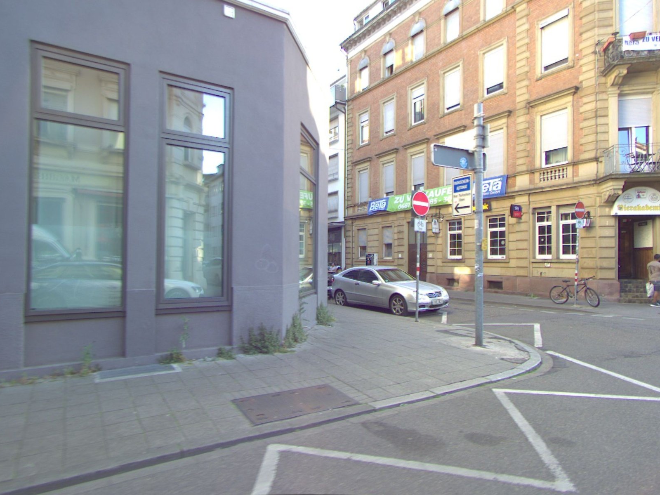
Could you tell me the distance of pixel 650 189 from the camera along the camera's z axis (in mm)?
15580

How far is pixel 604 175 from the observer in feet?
50.0

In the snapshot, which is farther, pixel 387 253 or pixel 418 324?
pixel 387 253

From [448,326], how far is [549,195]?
1111cm

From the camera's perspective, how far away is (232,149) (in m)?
5.97

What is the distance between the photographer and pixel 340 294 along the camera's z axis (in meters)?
14.2

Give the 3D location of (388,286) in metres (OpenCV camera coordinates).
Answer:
(1.75, 1.12, 12.35)

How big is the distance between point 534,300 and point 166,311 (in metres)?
14.1

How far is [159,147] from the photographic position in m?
5.45

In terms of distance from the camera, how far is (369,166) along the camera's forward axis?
27325 millimetres

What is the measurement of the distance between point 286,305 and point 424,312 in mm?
6537

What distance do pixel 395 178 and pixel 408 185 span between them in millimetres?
1230

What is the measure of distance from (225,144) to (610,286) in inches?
621

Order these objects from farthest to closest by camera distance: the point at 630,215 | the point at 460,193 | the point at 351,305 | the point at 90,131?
the point at 630,215 → the point at 351,305 → the point at 460,193 → the point at 90,131

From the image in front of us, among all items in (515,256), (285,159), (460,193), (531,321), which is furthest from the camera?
(515,256)

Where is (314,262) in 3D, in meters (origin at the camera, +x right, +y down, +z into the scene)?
(-0.34, 0.32, 8.89)

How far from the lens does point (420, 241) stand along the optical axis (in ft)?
78.2

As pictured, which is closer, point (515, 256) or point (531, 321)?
point (531, 321)

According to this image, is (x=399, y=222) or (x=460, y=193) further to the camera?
(x=399, y=222)

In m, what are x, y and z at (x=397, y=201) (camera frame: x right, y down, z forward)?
(4.05, -2.70, 24.80)

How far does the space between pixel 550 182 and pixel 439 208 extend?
5978 mm

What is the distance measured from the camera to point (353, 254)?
94.0ft

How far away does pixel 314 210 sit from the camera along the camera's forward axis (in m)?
8.82
